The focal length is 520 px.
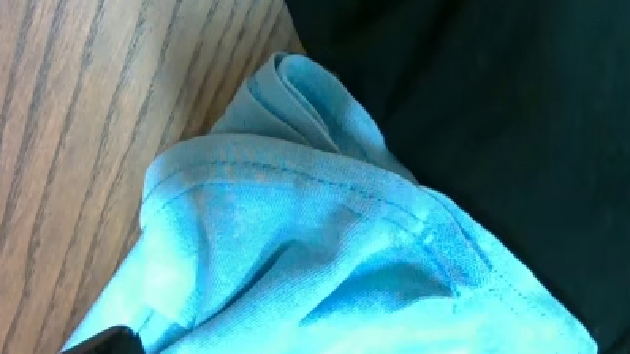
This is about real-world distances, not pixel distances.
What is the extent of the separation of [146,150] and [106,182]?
1.9 cm

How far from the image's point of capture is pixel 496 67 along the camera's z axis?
165mm

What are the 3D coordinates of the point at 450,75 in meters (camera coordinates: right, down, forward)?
(0.045, -0.034, 0.166)

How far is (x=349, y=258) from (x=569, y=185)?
8.9cm

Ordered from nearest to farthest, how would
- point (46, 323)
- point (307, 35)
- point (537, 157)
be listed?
point (307, 35) < point (537, 157) < point (46, 323)

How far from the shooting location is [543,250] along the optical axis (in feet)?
0.627

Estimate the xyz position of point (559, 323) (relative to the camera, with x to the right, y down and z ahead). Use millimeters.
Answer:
(91, 55, 182)

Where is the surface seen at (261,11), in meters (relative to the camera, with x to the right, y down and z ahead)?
(-0.016, -0.053, 0.166)

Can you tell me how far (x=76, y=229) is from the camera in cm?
19.6

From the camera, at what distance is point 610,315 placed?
0.199 meters

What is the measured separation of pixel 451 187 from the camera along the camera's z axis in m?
0.183

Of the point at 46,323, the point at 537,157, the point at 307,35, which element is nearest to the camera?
the point at 307,35

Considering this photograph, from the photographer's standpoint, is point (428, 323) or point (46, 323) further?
point (46, 323)

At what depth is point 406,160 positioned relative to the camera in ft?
0.589

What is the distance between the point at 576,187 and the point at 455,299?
0.208ft

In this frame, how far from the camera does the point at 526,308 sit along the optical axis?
0.178 metres

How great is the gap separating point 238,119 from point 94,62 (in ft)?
0.166

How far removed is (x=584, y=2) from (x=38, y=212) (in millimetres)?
200

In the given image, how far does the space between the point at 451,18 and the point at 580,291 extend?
0.402 feet

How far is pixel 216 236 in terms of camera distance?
16.6 centimetres

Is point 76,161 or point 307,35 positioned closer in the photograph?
point 307,35

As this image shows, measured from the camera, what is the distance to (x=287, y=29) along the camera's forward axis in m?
0.167
